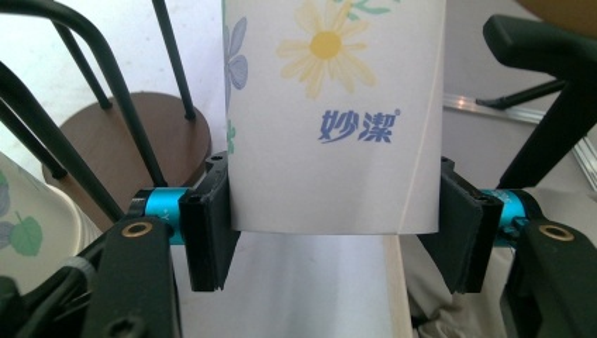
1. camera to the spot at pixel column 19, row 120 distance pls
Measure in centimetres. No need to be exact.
16 centimetres
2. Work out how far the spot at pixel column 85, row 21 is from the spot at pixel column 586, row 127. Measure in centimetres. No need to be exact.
55 centimetres
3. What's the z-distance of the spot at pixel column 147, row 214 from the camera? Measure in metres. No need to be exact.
0.07 metres
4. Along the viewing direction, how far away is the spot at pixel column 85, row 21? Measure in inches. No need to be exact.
4 inches
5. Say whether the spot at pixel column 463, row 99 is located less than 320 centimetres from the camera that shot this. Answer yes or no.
yes
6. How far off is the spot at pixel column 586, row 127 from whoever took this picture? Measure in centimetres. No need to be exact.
41 centimetres
